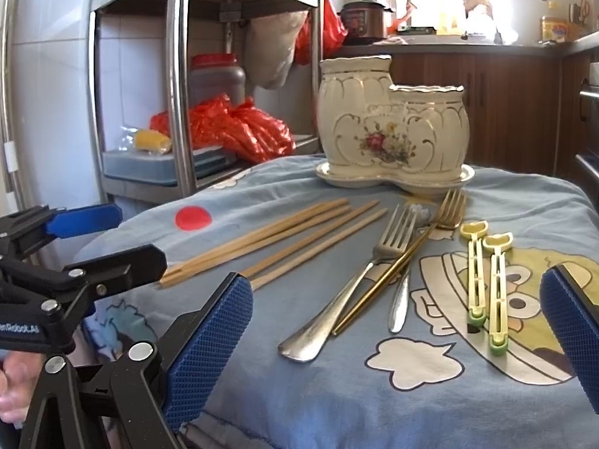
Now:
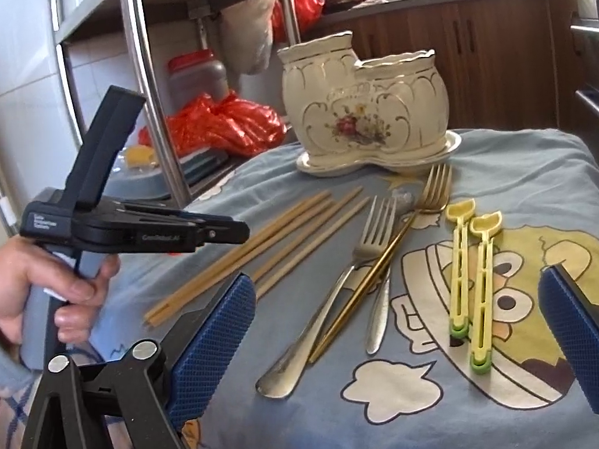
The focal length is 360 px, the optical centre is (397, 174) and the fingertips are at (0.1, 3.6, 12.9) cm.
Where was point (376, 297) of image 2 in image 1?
[396, 288]
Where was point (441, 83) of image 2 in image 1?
[466, 118]
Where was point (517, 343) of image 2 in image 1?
[528, 334]
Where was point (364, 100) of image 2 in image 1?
[396, 120]
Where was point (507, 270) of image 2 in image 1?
[517, 279]
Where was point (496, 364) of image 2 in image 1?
[511, 349]
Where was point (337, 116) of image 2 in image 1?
[367, 131]
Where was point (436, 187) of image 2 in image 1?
[451, 208]
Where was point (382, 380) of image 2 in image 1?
[406, 354]
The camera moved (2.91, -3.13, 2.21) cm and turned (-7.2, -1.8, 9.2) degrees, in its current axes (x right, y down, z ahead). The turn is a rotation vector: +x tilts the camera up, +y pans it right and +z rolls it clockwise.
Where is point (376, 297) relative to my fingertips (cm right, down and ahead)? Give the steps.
In image 1: (396, 288)
Lens distortion: small
Corrected for the turn = (396, 288) rotated by (7.2, 1.8, -9.2) degrees = (421, 238)
Shift in y = 238 - 297 = -59 px
Pixels from centre = 238 - 174 = 64 px
Depth = (focal length * move down - pixels from centre * move ahead) / shift = (360 * (-3.13) - 64 * 2.21) / (-59) = (-1126.8 - 141.44) / (-59) = -1268.24 / (-59) = 21.5 cm
Right of the camera: about -1.3 cm
Down from the camera: about 7.7 cm
From the fingertips = (right, down, depth) - fingertips = (-1.3, 7.7, 21.5) - (0.1, 3.6, 12.9) = (-1.4, 4.1, 8.6) cm
If I closed now, would that point be between the fingertips? no
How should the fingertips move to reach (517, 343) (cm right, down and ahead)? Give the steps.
In image 1: (528, 334)
Lens distortion: large, but it mostly cancels out here
Corrected for the turn = (528, 334) rotated by (7.2, 1.8, -9.2) degrees = (555, 262)
Shift in y = 262 - 343 = -81 px
Pixels from centre = 262 - 174 = 88 px
Depth = (focal length * move down - pixels from centre * move ahead) / shift = (360 * (-3.13) - 88 * 2.21) / (-81) = (-1126.8 - 194.48) / (-81) = -1321.28 / (-81) = 16.3 cm
Right of the camera: about 6.2 cm
Down from the camera: about 8.7 cm
From the fingertips = (right, down, depth) - fingertips = (6.2, 8.7, 16.3) - (0.1, 3.6, 12.9) = (6.1, 5.1, 3.4) cm
If I closed now, would that point be between the fingertips? no
